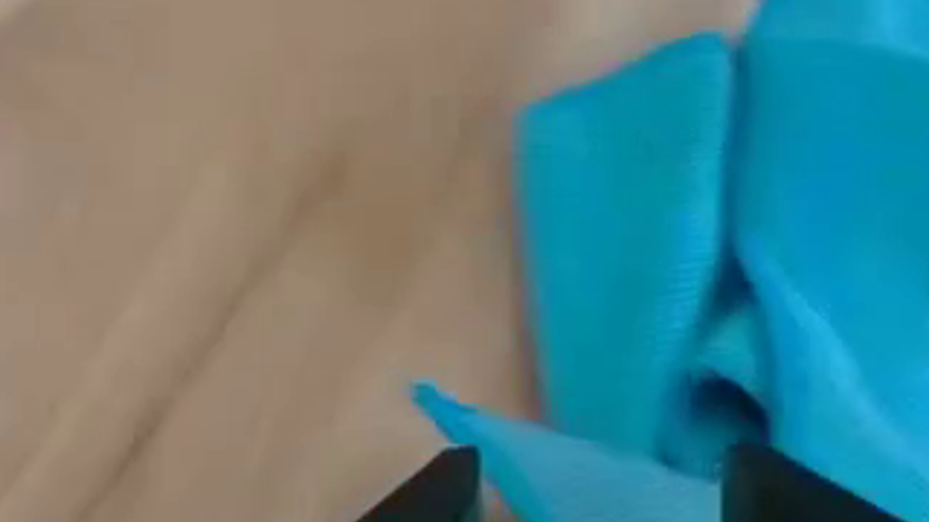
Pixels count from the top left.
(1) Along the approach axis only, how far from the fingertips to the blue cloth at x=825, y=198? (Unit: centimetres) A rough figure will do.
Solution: About 13 centimetres
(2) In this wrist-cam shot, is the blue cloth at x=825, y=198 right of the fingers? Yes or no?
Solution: Yes
